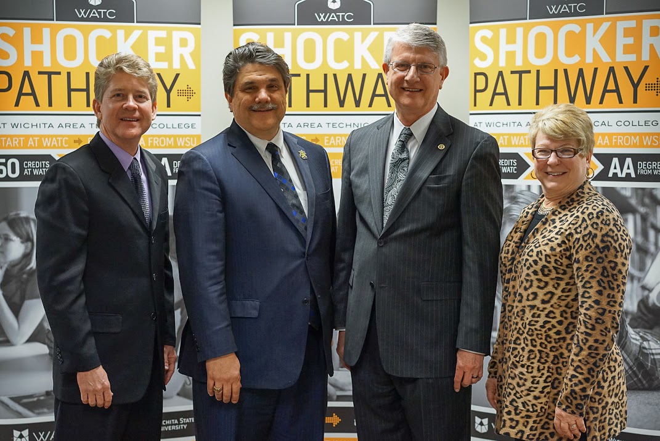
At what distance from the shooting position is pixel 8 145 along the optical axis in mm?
3500

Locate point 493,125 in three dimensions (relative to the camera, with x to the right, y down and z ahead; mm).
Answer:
(977, -566, 3508)

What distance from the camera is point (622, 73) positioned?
3293mm

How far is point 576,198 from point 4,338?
3293mm

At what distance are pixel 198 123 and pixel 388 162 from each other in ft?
5.53

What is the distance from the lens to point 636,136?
3309mm

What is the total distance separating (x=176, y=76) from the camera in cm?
358

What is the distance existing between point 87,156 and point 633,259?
2.97 m

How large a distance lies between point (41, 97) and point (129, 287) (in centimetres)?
187

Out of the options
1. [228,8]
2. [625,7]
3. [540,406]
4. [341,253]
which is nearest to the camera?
[540,406]

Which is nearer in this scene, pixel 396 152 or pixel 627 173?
pixel 396 152

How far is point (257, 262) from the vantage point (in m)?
2.24

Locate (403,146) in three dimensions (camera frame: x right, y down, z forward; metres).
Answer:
(0.29, -0.29, 2.34)

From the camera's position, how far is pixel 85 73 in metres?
3.49

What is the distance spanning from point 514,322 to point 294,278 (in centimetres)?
83

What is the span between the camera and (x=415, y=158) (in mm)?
2283

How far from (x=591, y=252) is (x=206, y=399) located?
1.49 meters

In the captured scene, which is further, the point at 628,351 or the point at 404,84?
the point at 628,351

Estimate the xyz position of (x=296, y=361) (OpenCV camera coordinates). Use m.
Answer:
(-0.13, 0.54, 2.26)

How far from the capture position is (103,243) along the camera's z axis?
2166 mm

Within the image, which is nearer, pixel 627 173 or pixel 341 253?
pixel 341 253

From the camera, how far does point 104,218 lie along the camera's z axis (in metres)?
2.15

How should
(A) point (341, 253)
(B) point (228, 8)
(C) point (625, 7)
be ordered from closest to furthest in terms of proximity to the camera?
(A) point (341, 253) < (C) point (625, 7) < (B) point (228, 8)
